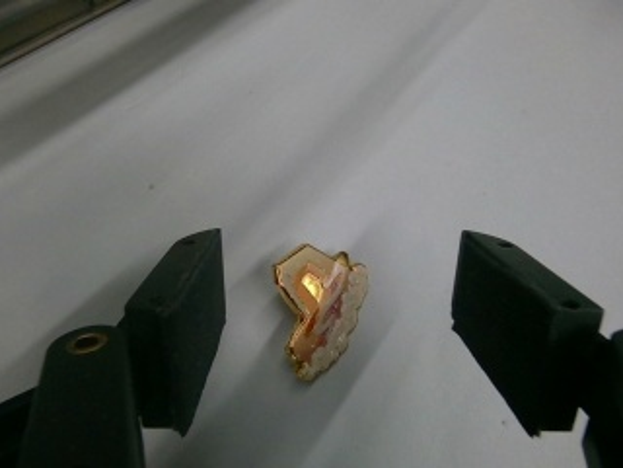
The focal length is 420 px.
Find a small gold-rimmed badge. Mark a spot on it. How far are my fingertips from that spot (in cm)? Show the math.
Where the fingertips would meet: pixel (339, 262), depth ≈ 11.4 cm
Small gold-rimmed badge: pixel (322, 309), depth ≈ 11.9 cm
Ahead = object depth − fingertip depth = 11.9 − 11.4 = 0.5 cm
Right of the fingertips ≈ -0.4 cm
Down from the fingertips ≈ 1.4 cm
Total distance = √(ahead² + right² + down²) = √(0.5² + (-0.4)² + 1.4²) = 1.5 cm
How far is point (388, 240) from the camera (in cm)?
14.5
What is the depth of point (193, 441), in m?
0.105
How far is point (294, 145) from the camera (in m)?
0.149
